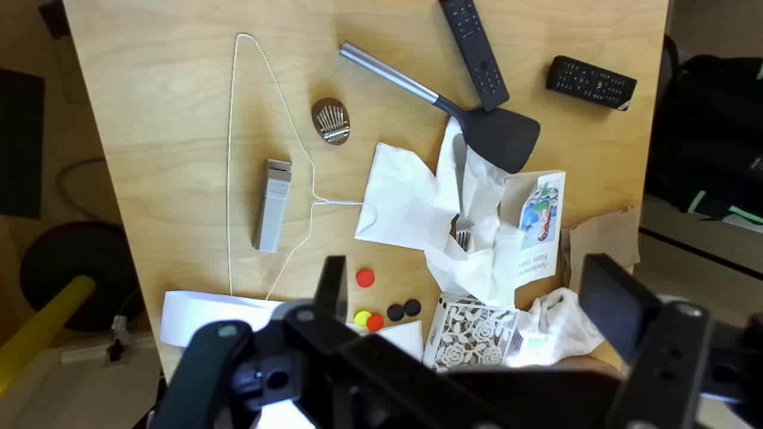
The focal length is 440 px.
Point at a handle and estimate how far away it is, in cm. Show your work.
Pixel: (350, 51)
Edge pixels: (341, 46), (437, 98)
Size in the image = √((437 − 341)² + (98 − 46)²) = 109 px
Real size ≈ 15.9 cm
Distance = focal length × real size ÷ size in the image = 440 × 15.9 ÷ 109 = 64.2 cm
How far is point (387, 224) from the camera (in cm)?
72.0
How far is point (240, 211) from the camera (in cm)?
65.5
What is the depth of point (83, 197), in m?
1.259
